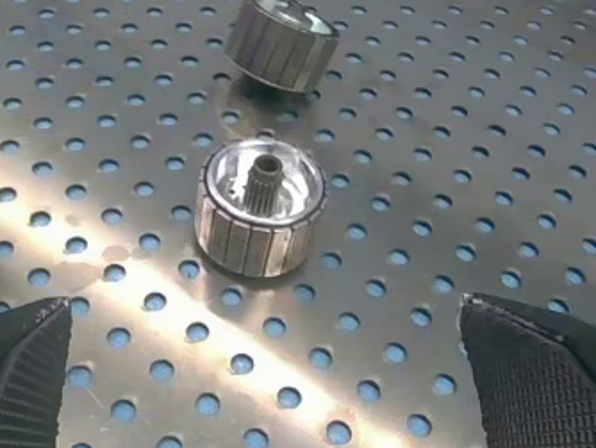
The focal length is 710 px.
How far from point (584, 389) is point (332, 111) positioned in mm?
209

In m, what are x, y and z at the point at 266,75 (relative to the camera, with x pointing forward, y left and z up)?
(0.258, 0.012, 0.053)

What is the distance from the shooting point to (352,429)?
19.2cm

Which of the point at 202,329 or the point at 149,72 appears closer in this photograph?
the point at 202,329

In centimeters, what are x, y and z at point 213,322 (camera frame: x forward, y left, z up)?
(20.3, 2.5, -2.8)

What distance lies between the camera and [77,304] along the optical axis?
0.654 feet

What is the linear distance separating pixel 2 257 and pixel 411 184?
0.141 m

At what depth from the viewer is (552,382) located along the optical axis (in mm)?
84

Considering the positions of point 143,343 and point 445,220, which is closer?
point 143,343

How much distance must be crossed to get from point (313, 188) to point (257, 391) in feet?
0.200

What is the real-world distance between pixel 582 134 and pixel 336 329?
14.6cm

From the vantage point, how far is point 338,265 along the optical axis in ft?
0.753

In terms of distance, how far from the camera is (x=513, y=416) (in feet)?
0.306

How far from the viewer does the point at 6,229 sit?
20.9cm

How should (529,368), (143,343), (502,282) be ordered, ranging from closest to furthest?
1. (529,368)
2. (143,343)
3. (502,282)

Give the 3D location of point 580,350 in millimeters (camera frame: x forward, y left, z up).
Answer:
(82, -31, -14)

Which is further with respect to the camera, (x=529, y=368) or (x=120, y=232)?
(x=120, y=232)

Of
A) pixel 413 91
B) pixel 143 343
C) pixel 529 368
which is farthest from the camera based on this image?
pixel 413 91

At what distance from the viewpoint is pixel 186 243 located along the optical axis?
0.220 metres

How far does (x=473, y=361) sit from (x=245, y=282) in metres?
0.115

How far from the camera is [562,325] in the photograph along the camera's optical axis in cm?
8.9

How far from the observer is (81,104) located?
0.835 ft

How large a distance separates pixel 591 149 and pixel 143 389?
0.662ft
